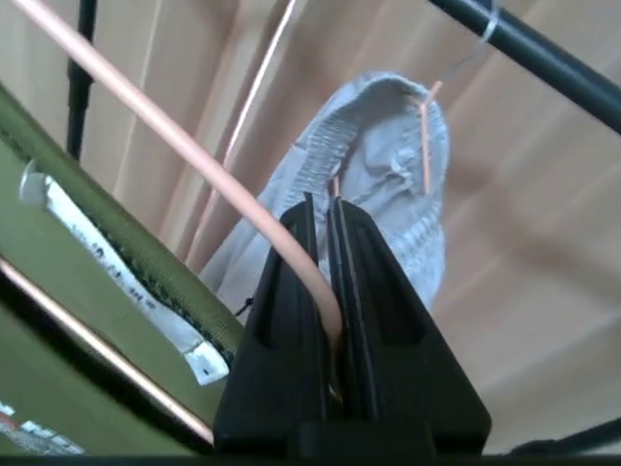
### Is it the case that the surface at (546,172) lies farther from the camera than the surface at (217,99)?
No

### does the surface at (38,93) sit closer to the lens than the surface at (569,219) does
No

### distance from camera to the surface at (409,22)? Answer in millimetres.
Around 598 millimeters

### Tell me the distance between the camera and the surface at (585,34). Answer in millimetres.
Around 504 millimeters

### What depth would a depth sensor at the camera report for the surface at (502,313)? Answer in millimetres.
Around 734 millimeters

